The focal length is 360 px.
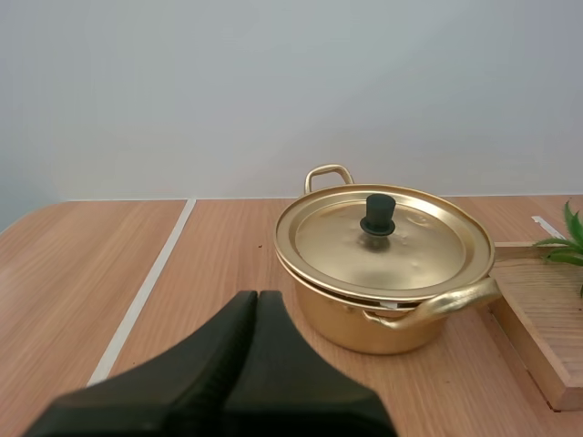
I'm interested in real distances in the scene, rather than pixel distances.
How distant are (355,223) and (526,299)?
168mm

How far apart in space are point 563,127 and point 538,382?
35.1 cm

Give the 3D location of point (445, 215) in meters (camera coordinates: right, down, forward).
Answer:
(0.129, -0.002, 0.309)

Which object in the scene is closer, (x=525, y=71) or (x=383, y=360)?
(x=383, y=360)

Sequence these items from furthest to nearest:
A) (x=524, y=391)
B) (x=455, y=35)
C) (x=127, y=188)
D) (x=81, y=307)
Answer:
1. (x=127, y=188)
2. (x=455, y=35)
3. (x=81, y=307)
4. (x=524, y=391)

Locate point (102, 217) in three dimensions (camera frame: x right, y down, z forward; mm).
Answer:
(-255, -1, 458)

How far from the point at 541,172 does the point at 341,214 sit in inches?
13.64

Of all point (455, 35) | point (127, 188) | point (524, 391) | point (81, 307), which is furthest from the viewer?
point (127, 188)

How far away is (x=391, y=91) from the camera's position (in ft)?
1.390

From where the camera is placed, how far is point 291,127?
0.447m

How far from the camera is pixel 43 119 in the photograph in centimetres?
44.0

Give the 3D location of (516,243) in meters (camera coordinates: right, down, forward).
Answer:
(0.219, 0.026, 0.353)

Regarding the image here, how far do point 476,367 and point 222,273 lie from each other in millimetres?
237

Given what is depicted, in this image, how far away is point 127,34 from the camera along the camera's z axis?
0.391 meters

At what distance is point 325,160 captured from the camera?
1.543 ft

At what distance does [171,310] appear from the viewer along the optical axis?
0.314 meters

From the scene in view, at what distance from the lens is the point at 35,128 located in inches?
17.56

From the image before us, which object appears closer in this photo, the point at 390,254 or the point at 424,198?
the point at 390,254

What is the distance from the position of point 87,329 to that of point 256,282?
149mm

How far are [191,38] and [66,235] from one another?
10.83 inches

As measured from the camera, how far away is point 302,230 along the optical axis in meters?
0.292

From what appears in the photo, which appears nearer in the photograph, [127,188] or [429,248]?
[429,248]

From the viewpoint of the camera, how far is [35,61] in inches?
15.96
